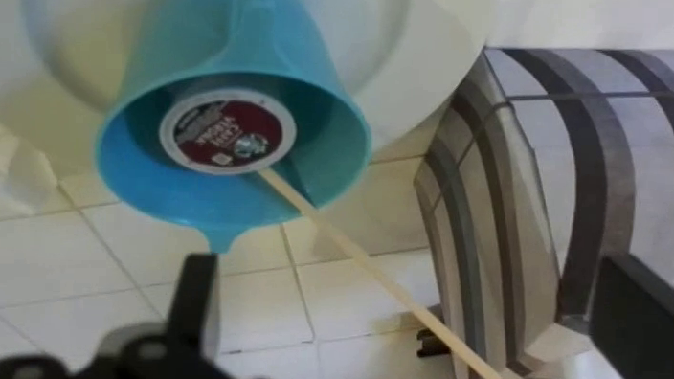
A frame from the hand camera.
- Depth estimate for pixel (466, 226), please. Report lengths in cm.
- 33.5cm
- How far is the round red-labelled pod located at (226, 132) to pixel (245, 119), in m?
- 0.010m
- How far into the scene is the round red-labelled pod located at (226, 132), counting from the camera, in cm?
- 25.1cm
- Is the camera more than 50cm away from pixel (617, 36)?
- nope
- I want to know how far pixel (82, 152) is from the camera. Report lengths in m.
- 0.315m
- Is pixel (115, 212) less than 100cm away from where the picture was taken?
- yep
